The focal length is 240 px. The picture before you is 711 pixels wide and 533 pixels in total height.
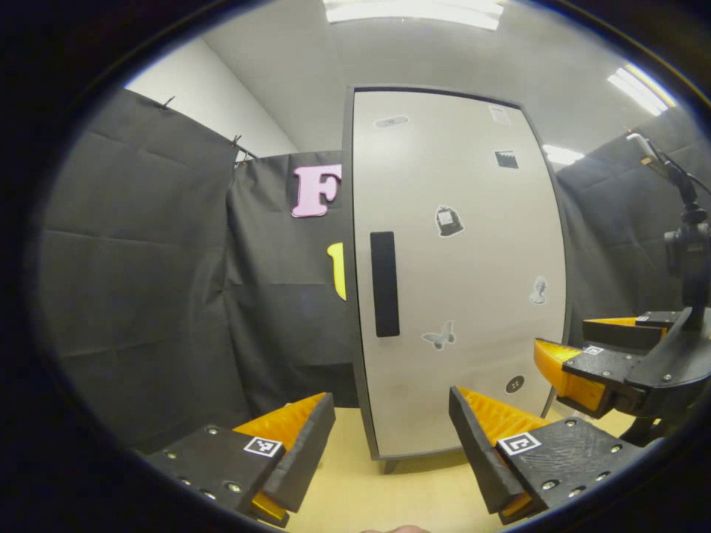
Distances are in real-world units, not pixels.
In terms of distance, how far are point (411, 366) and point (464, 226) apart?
0.809 ft

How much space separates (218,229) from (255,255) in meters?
0.246

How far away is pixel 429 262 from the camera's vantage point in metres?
0.314

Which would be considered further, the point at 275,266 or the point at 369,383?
the point at 275,266

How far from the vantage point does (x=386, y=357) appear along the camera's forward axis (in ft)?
1.004

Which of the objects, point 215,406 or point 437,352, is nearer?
point 437,352

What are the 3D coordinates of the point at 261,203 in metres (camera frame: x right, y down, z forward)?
(-0.479, -0.353, 1.086)

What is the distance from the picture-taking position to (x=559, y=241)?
0.304 meters

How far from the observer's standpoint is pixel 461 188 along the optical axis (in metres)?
0.318

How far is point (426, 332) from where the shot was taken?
1.012 feet

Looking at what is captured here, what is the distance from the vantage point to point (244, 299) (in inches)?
38.49

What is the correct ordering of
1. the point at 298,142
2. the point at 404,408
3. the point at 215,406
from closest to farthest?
the point at 404,408 → the point at 215,406 → the point at 298,142

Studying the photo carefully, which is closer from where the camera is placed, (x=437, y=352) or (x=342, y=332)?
(x=437, y=352)

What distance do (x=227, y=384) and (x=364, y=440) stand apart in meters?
0.675

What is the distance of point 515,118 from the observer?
323 mm

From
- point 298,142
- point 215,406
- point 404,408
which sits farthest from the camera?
point 298,142

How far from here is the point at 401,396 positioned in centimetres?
30.2

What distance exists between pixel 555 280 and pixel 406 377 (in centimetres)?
31.7

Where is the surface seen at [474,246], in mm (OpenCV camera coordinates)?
(172, -34, 313)

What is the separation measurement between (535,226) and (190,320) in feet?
3.674

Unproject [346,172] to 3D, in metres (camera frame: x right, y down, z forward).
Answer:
(-0.017, -0.157, 0.327)

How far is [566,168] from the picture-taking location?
992 mm

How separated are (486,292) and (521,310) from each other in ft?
0.266
